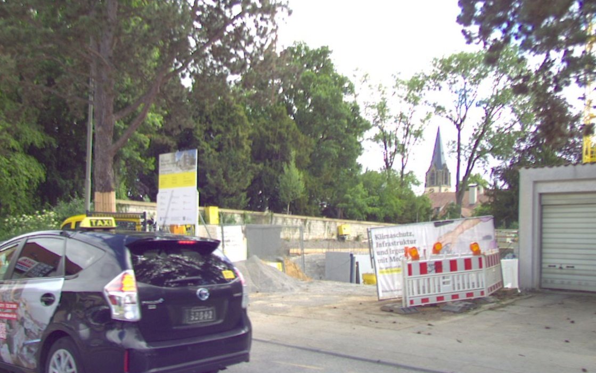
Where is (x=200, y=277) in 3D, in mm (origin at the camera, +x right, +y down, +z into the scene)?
(-784, 710, 4168)

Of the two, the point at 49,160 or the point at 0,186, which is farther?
the point at 49,160

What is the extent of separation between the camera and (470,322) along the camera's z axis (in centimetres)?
990

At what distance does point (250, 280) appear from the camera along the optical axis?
4.71 meters

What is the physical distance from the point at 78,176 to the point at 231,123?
46.5ft

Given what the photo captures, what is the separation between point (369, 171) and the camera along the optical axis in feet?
187

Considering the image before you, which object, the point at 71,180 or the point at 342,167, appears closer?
the point at 71,180

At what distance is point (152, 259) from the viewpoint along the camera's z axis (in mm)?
3963

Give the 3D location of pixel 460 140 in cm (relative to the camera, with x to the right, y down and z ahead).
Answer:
(2248, -614, 7815)

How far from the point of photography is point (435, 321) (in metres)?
10.0

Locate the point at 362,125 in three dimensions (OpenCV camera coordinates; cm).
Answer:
(727, -674, 6259)

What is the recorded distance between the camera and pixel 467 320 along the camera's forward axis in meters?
10.1

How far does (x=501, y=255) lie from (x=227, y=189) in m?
26.3

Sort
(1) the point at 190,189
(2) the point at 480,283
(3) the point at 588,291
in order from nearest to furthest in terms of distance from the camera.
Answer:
(2) the point at 480,283, (3) the point at 588,291, (1) the point at 190,189

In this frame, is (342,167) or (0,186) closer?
(0,186)

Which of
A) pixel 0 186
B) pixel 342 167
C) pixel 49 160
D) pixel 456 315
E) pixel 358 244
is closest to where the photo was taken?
pixel 456 315

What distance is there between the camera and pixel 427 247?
12.0 m

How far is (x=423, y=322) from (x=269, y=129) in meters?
38.3

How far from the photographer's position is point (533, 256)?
1401 centimetres

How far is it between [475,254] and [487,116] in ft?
228

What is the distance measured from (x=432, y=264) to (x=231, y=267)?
300 inches

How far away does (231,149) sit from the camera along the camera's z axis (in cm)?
4020

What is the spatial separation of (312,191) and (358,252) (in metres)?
7.69
